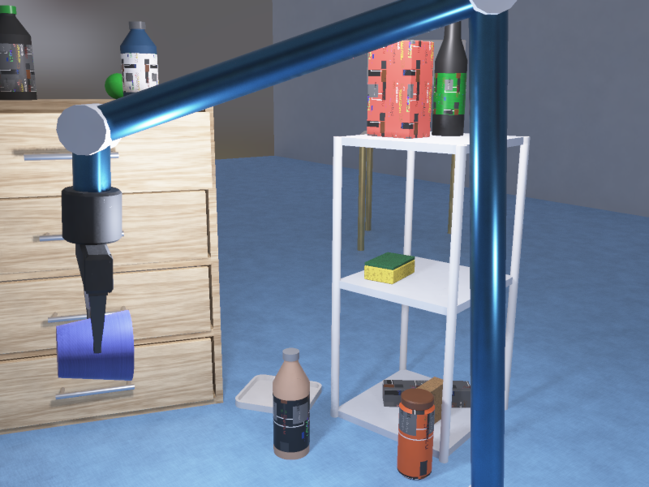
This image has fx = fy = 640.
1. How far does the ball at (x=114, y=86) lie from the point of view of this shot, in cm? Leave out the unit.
122.4
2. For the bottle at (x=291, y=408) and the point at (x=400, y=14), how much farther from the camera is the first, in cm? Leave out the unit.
44.5
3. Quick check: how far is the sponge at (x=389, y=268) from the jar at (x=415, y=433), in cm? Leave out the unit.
30.6
